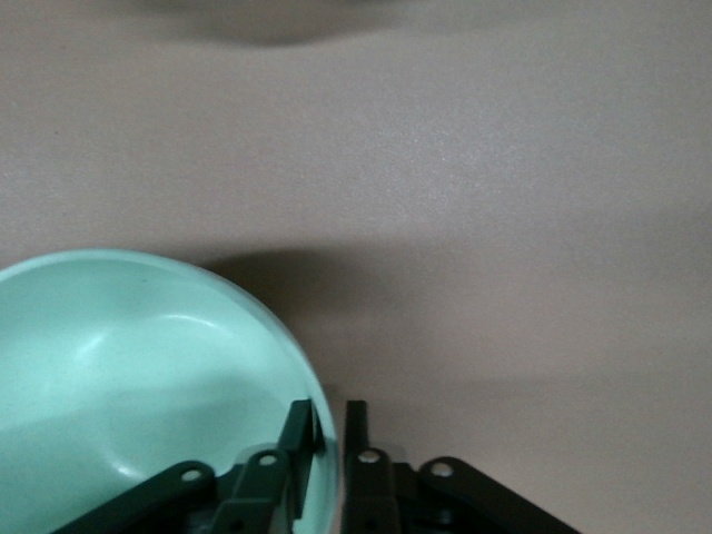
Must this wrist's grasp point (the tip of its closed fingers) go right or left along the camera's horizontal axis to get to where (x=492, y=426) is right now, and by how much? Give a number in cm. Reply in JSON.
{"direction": "right", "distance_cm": 6.7}

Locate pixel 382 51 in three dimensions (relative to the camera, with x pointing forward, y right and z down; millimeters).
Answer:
(162, 9, -82)

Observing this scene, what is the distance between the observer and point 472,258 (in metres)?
0.172

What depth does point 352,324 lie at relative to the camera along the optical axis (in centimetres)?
17.5

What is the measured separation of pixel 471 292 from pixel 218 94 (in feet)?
0.411

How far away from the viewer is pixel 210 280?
14.0 cm

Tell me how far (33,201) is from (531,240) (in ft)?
0.647

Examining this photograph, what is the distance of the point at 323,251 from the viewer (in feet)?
0.563

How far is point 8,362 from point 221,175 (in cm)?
10.2

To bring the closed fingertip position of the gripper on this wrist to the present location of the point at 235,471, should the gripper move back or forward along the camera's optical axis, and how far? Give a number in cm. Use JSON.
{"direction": "back", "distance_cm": 4.3}

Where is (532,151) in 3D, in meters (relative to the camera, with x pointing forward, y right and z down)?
(0.167, 0.068, -0.046)

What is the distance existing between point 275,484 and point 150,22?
16.6 centimetres

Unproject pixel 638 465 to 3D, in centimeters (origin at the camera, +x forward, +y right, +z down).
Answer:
(18.3, 12.0, 8.5)

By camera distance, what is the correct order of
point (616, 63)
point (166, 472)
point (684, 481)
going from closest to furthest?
point (166, 472) < point (616, 63) < point (684, 481)

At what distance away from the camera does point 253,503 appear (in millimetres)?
92

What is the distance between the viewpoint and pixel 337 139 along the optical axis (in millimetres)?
166

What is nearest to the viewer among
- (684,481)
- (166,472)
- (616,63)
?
(166,472)

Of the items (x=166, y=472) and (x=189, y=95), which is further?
(x=189, y=95)

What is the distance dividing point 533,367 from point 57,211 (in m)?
0.202

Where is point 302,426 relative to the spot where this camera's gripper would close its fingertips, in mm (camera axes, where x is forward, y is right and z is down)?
(-23, -8, -8)

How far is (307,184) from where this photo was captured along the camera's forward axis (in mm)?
168

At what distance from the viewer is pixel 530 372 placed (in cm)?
17.8

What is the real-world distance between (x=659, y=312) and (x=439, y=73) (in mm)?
131

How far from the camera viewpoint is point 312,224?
170mm

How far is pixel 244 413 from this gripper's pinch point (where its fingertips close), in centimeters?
3.9

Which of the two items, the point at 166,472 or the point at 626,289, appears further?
the point at 626,289
